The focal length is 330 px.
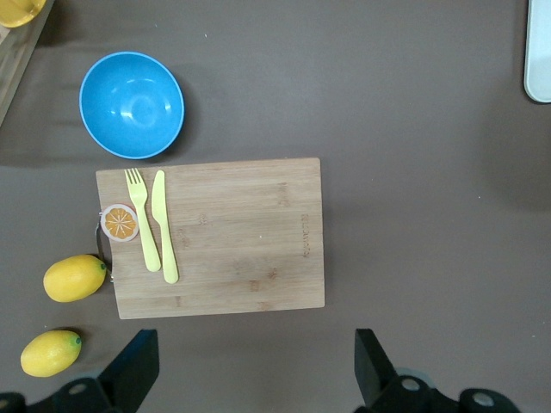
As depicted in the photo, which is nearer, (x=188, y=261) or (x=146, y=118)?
(x=146, y=118)

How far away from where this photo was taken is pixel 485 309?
0.556m

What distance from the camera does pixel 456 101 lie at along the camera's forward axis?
1.615ft

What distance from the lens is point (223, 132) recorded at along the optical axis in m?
0.491

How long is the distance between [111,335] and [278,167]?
1.274 ft

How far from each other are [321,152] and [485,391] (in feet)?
1.400

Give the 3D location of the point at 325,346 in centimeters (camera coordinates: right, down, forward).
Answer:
(7.9, 22.9, 55.9)

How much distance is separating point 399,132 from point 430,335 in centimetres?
34.4

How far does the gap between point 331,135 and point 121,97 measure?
30.0 centimetres

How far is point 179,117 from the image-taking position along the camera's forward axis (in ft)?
1.478

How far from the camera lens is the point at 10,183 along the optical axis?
0.494 meters

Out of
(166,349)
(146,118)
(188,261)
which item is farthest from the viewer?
(166,349)

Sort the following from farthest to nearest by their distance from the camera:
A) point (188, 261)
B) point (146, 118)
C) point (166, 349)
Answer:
point (166, 349), point (188, 261), point (146, 118)

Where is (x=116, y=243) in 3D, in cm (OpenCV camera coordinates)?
(-24.6, 5.1, 50.5)

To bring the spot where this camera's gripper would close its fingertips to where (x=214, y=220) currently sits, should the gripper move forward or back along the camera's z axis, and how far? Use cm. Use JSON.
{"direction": "forward", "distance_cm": 33.9}

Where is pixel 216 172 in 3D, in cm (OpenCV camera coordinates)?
(-9.1, -5.5, 49.0)

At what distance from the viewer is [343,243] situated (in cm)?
52.7

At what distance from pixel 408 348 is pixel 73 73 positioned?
676 millimetres

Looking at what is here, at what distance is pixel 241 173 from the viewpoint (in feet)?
1.613

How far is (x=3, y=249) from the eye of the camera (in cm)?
51.2

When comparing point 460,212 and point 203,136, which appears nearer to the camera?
point 203,136

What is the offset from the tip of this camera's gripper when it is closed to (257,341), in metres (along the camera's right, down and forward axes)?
(-0.024, 0.156, 0.389)

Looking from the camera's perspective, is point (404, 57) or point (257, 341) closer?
point (404, 57)

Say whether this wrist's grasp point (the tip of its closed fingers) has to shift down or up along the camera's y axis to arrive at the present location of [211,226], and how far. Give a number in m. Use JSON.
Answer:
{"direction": "up", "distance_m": 0.037}

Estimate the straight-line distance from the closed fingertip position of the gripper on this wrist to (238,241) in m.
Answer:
0.351

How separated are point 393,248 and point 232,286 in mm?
264

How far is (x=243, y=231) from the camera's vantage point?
508 millimetres
